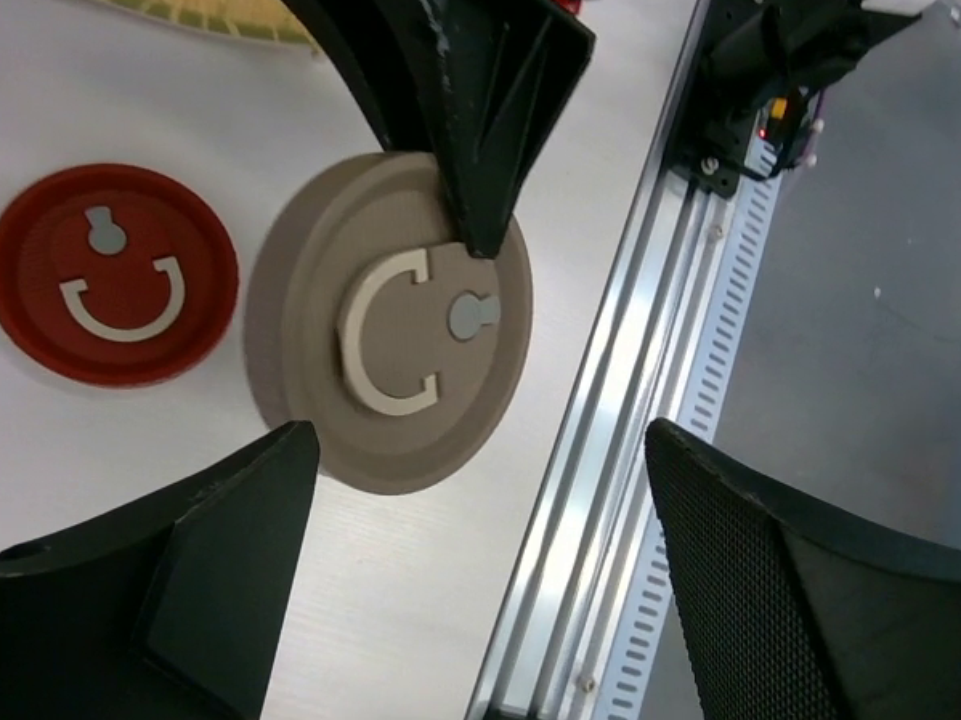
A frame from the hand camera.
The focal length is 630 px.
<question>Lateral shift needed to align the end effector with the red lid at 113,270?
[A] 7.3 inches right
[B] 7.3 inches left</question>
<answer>B</answer>
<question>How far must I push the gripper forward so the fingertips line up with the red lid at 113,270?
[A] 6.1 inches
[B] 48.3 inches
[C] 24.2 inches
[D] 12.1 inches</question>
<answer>A</answer>
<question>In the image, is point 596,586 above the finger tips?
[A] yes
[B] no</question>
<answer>B</answer>
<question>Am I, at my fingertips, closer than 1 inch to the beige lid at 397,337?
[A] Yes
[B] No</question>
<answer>B</answer>
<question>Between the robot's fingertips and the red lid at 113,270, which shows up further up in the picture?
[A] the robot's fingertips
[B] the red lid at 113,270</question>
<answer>B</answer>
